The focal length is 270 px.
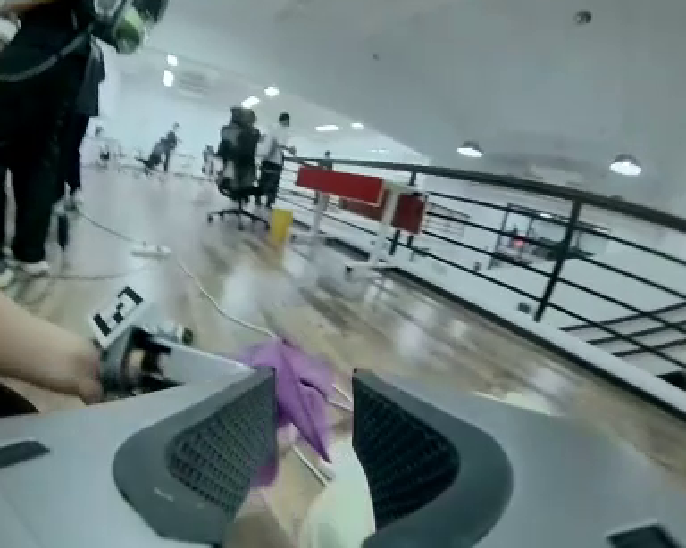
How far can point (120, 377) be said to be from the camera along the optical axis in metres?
0.188

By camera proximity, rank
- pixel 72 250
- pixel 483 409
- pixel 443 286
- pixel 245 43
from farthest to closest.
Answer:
pixel 245 43 > pixel 443 286 > pixel 72 250 > pixel 483 409

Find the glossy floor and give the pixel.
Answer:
(451, 332)

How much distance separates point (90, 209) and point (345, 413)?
2.622 meters

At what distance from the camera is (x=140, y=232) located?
1.622 m

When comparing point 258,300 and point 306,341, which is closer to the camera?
point 306,341

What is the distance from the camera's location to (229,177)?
92.56 inches

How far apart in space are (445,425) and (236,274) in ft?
5.047

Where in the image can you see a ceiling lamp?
[622, 165]

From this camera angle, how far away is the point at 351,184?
2.004 m

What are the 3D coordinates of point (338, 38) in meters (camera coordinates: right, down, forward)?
(0.020, -3.763, 3.399)

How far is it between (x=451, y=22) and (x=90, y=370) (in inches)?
183.08

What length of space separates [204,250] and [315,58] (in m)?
3.920

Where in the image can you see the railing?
(593, 249)

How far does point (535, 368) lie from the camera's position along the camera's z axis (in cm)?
124.4

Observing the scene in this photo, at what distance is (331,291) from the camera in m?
1.615

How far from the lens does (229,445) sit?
0.078 metres

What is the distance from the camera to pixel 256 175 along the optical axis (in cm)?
248.8

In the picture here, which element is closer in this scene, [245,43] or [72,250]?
[72,250]

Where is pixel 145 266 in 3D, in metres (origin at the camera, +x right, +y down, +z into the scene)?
(-1.022, -0.016, 1.193)
